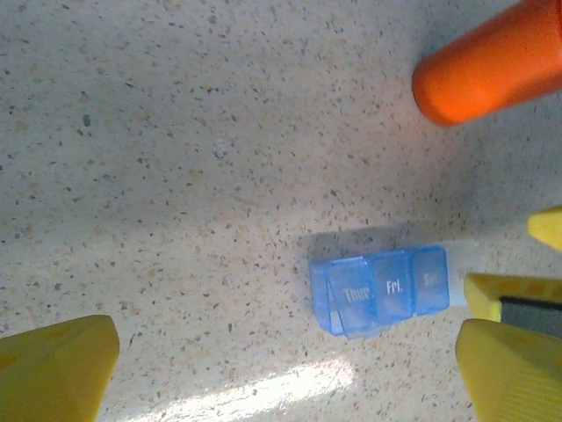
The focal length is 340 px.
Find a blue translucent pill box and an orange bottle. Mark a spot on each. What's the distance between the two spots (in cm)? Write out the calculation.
Blue translucent pill box: at (365, 294), depth ≈ 18.8 cm
Orange bottle: at (504, 65), depth ≈ 17.6 cm
Offset across the image ≈ 14.0 cm
Depth offset = 18.8 - 17.6 = 1.2 cm
Total distance = √(offset across the image² + depth offset²) = √(14.0² + 1.2²) = 14.1 cm
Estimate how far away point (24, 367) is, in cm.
6.4
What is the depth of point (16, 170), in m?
0.150
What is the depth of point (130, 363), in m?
0.163
